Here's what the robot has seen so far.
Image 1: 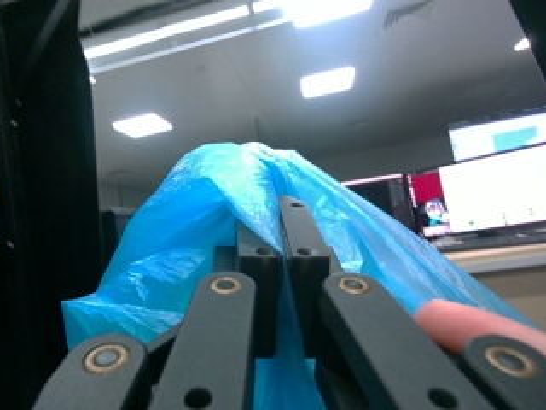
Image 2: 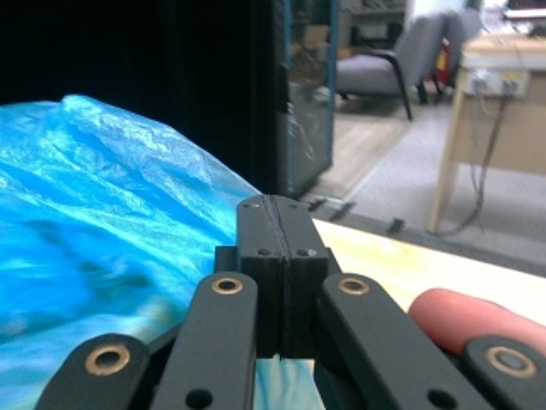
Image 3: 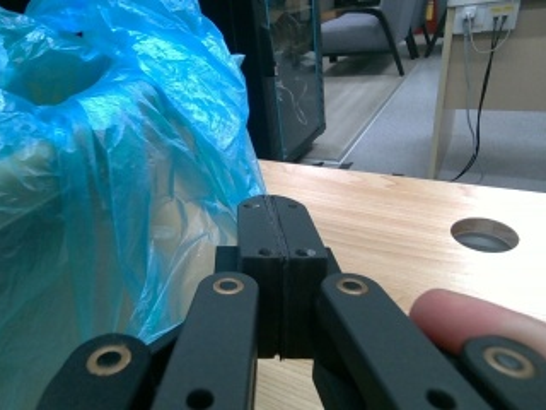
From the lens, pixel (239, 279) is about 7 cm away.
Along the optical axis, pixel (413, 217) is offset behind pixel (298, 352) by 29 cm.
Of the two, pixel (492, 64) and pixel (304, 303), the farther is pixel (492, 64).
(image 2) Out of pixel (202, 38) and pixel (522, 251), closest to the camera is pixel (202, 38).
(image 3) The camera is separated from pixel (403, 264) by 32 cm.
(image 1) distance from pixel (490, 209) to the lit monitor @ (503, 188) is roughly 11 cm
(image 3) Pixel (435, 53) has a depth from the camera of 344 cm.
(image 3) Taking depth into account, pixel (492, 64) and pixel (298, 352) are 151 cm apart.
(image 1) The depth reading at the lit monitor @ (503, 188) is 183 cm.
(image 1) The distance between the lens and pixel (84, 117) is 135 cm.
